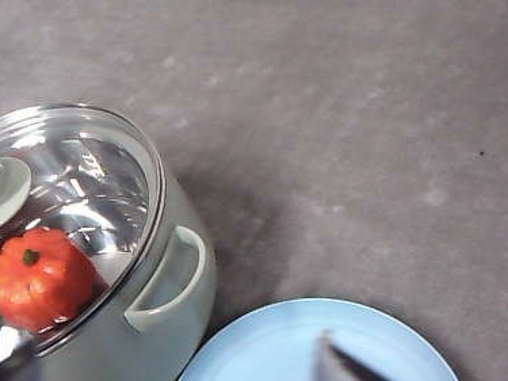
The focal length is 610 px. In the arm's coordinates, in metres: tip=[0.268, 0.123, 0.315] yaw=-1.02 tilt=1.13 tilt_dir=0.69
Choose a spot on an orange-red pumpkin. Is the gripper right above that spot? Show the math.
Orange-red pumpkin: at (42, 277)
Where the gripper would land: below the image
Offset right in the image ~ -0.163 m
Offset up in the image ~ 0.210 m
Image right, in the arm's axes = (cos(yaw), sin(yaw)) = (cos(-1.02), sin(-1.02)) = (0.523, -0.852)
Image up, in the arm's axes = (-sin(yaw), cos(yaw)) = (0.852, 0.523)
Move = offset right * image right + offset up * image up = -0.163 * (0.523, -0.852) + 0.210 * (0.852, 0.523) = (0.094, 0.249) m
Goal = tip + move = (0.268, 0.123) + (0.094, 0.249) = (0.362, 0.372) m
Length of the move = sqrt(0.094**2 + 0.249**2) = 0.266 m
Lined up (within 0.02 m)? 0.266 >= 0.02, so no
